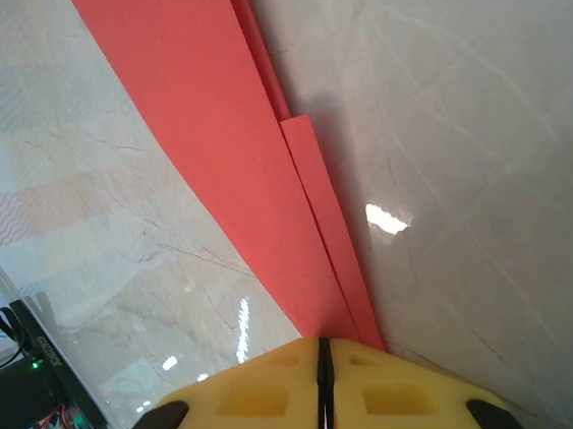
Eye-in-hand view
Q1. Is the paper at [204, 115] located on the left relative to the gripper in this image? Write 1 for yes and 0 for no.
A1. 1

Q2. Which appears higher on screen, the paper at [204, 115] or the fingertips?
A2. the paper at [204, 115]

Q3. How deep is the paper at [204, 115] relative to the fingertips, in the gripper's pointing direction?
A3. 24 millimeters

